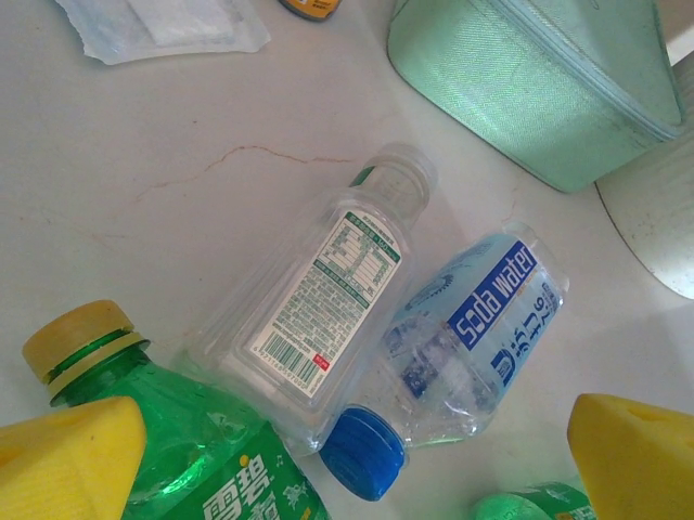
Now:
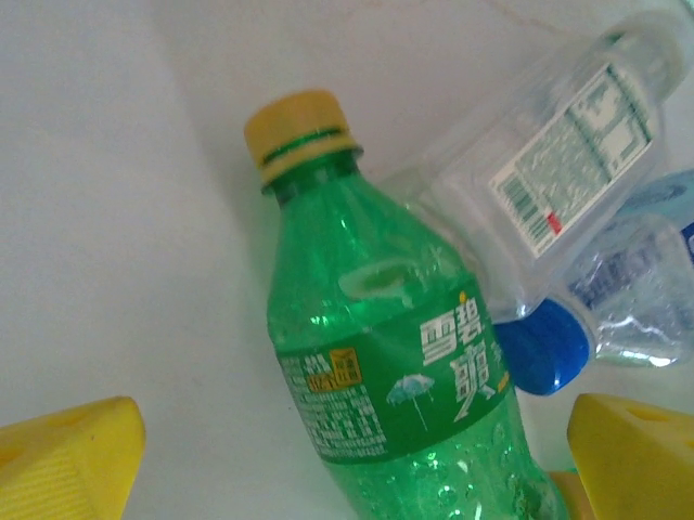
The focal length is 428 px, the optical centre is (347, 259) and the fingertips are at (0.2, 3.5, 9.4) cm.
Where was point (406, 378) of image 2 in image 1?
out of view
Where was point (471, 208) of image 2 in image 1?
[242, 373]
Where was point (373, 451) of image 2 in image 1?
out of view
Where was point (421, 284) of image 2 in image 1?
[202, 461]
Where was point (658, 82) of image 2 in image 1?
[410, 198]
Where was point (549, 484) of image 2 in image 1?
out of view
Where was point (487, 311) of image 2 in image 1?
[284, 452]
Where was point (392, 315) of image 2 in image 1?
[176, 503]
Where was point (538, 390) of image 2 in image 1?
[369, 497]
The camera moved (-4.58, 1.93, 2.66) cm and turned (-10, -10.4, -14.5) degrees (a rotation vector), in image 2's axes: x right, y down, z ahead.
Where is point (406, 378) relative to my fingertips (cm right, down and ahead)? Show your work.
In image 1: out of view, so can't triangulate
Depth ≈ 9.7 cm
Right of the camera = (x - centre x) × depth / focal length = (406 - 347) × 9.7 / 428 = 1.3 cm
Down from the camera = (y - centre y) × depth / focal length = (378 - 259) × 9.7 / 428 = 2.7 cm
Offset = (right, down, depth) - fingertips = (1.3, 2.7, 9.7) - (0.2, 3.5, 9.4) = (1.1, -0.8, 0.3) cm
Between the fingers? maybe
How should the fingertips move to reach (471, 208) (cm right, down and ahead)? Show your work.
In image 1: (242, 373)
Lens distortion: small
Without the rotation = (242, 373) rotated by (10, 10.4, 14.5) degrees = (308, 276)
Shift in x = 308 - 471 = -163 px
Pixels from centre = 308 - 347 = -39 px
Depth = (focal length × move right - pixels from centre × move ahead) / shift = (428 × (-4.58) - (-39) × 2.66) / (-163) = (-1960.24 - (-103.74)) / (-163) = -1856.5 / (-163) = 11.4 cm
Right of the camera = (x - centre x) × depth / focal length = (471 - 347) × 11.4 / 428 = 3.3 cm
Down from the camera = (y - centre y) × depth / focal length = (208 - 259) × 11.4 / 428 = -1.4 cm
Offset = (right, down, depth) - fingertips = (3.3, -1.4, 11.4) - (0.2, 3.5, 9.4) = (3.1, -4.9, 2.0) cm
Between the fingers? no
